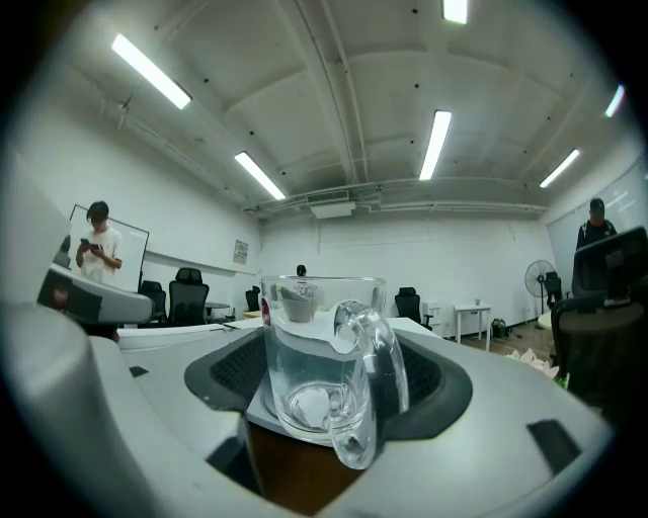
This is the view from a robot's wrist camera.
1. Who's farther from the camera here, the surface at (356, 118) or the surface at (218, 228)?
the surface at (218, 228)
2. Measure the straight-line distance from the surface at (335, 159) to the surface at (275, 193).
1.39 m
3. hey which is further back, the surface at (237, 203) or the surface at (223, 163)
the surface at (237, 203)
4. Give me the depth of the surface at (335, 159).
2.78 m
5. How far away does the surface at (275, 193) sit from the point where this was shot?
2.83 m
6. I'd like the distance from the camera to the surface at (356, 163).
2.90 m
